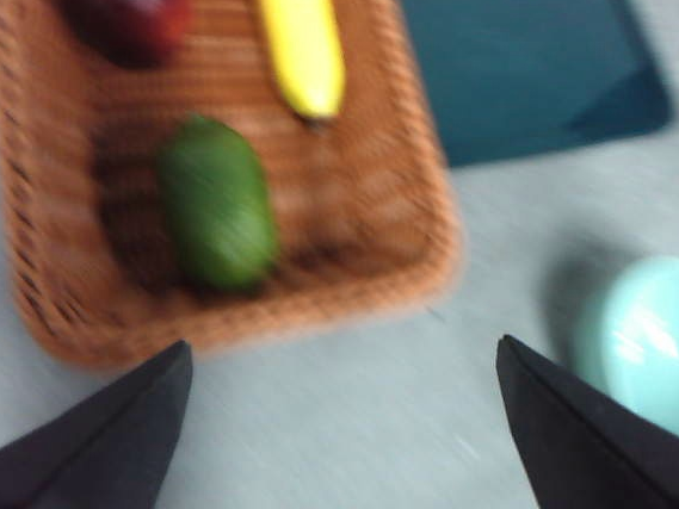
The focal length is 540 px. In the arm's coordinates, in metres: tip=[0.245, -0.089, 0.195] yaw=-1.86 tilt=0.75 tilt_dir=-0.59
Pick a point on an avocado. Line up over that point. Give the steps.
Avocado: pixel (216, 203)
Going straight down, the gripper lands at: (260, 393)
Error right in the image ≈ -0.031 m
Error up in the image ≈ 0.076 m
Image right, in the arm's axes = (cos(yaw), sin(yaw)) = (cos(-1.86), sin(-1.86)) = (-0.285, -0.958)
Image up, in the arm's axes = (-sin(yaw), cos(yaw)) = (0.958, -0.285)
Move = error right × image right + error up × image up = -0.031 × (-0.285, -0.958) + 0.076 × (0.958, -0.285) = (0.082, 0.008) m
Target = tip + move = (0.245, -0.089) + (0.082, 0.008) = (0.327, -0.081) m
Distance to move = √(0.082² + 0.008²) = 0.082 m
Already lined up (within 0.02 m)? 0.082 ≥ 0.02, so no
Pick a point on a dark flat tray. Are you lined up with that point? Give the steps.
Dark flat tray: pixel (517, 50)
Going straight down, the gripper lands at: (260, 393)
Error right in the image ≈ 0.173 m
Error up in the image ≈ 0.241 m
Image right, in the arm's axes = (cos(yaw), sin(yaw)) = (cos(-1.86), sin(-1.86)) = (-0.285, -0.958)
Image up, in the arm's axes = (-sin(yaw), cos(yaw)) = (0.958, -0.285)
Move = error right × image right + error up × image up = 0.173 × (-0.285, -0.958) + 0.241 × (0.958, -0.285) = (0.182, -0.234) m
Target = tip + move = (0.245, -0.089) + (0.182, -0.234) = (0.427, -0.323) m
Distance to move = √(0.182² + (-0.234)²) = 0.296 m
Lined up (within 0.02 m)? 0.296 ≥ 0.02, so no
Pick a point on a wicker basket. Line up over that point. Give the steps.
Wicker basket: pixel (421, 236)
Going straight down, the gripper lands at: (260, 393)
Error right in the image ≈ 0.073 m
Error up in the image ≈ 0.075 m
Image right, in the arm's axes = (cos(yaw), sin(yaw)) = (cos(-1.86), sin(-1.86)) = (-0.285, -0.958)
Image up, in the arm's axes = (-sin(yaw), cos(yaw)) = (0.958, -0.285)
Move = error right × image right + error up × image up = 0.073 × (-0.285, -0.958) + 0.075 × (0.958, -0.285) = (0.051, -0.091) m
Target = tip + move = (0.245, -0.089) + (0.051, -0.091) = (0.296, -0.180) m
Distance to move = √(0.051² + (-0.091)²) = 0.104 m
Already lined up (within 0.02 m)? 0.104 ≥ 0.02, so no
